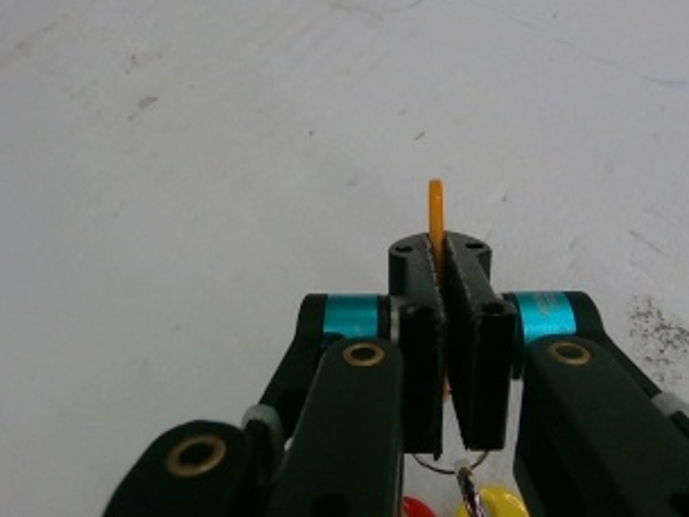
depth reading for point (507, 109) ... 0.187m
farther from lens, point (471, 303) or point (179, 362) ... point (179, 362)
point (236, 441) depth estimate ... 0.057m
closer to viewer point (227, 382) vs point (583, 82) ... point (227, 382)
